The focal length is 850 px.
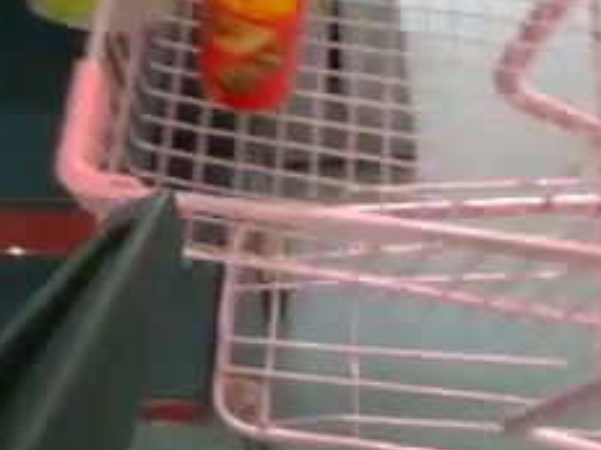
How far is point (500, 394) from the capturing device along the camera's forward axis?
114.7cm

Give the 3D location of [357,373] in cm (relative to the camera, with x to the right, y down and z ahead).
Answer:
(7.8, 20.1, 114.6)

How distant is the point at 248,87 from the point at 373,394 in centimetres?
64.9

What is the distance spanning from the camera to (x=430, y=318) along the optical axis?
3.898ft

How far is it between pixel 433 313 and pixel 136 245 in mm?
1102

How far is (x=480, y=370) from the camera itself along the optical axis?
1.16 metres

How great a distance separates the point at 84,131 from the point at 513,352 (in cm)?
84.6

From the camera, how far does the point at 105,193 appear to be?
1.461 ft

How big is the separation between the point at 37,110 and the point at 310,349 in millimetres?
542

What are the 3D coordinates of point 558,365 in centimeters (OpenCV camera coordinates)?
(35.8, 19.8, 115.1)

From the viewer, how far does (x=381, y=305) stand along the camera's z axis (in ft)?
3.93

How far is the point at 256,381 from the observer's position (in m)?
1.06

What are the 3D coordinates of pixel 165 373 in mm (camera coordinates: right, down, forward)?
(-154, 175, 1034)

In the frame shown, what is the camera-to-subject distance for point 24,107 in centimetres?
74.0

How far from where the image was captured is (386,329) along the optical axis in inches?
46.80

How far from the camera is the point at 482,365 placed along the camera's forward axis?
116.5 cm
